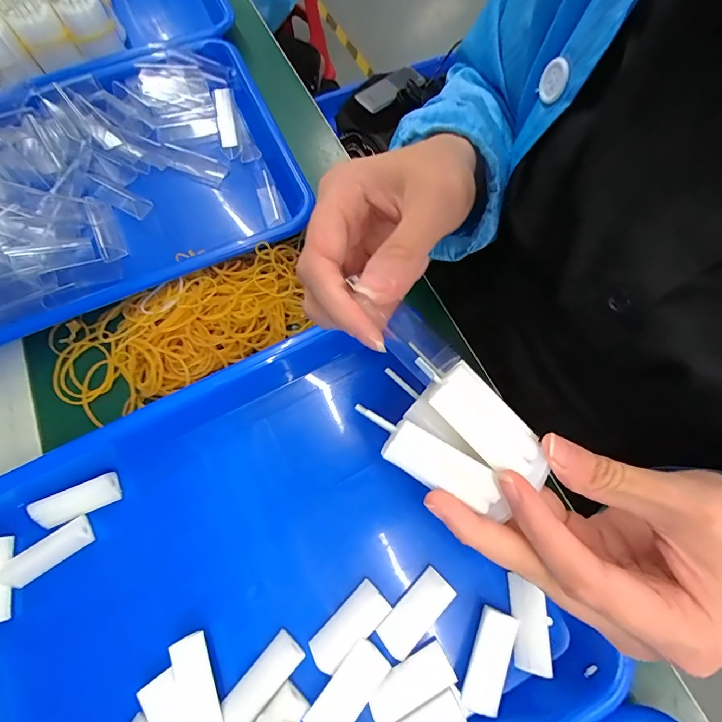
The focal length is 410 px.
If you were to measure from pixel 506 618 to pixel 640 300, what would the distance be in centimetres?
17.7

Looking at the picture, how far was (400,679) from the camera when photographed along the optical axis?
0.211 m

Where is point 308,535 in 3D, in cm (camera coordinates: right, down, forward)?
(-3.2, 10.7, 24.8)

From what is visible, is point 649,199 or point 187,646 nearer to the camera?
point 649,199

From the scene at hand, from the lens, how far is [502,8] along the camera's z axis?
27.2 centimetres

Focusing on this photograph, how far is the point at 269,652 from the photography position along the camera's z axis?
0.219 meters

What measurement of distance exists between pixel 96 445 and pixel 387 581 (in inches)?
7.50

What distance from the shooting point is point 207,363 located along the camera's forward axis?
0.272m

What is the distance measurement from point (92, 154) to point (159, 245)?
9.9 cm

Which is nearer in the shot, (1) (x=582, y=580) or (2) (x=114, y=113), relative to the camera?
(1) (x=582, y=580)

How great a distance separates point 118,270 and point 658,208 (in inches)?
13.80

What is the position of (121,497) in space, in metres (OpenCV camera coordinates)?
(-0.150, 0.086, 0.255)

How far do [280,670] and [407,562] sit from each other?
0.086 meters

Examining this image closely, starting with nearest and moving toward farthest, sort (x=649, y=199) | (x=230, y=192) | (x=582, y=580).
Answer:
(x=582, y=580) < (x=649, y=199) < (x=230, y=192)

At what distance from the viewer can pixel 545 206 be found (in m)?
0.215

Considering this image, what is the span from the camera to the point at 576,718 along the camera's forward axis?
0.626ft

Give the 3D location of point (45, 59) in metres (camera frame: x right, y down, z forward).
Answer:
(-0.288, -0.275, 0.371)

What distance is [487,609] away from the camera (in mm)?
226

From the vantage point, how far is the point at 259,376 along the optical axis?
0.874 ft

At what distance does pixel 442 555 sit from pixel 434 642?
44 millimetres

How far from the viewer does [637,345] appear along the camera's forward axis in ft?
0.619

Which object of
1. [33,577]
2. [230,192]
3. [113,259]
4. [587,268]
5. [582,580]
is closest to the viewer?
[582,580]

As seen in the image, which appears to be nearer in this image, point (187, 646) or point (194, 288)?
point (187, 646)
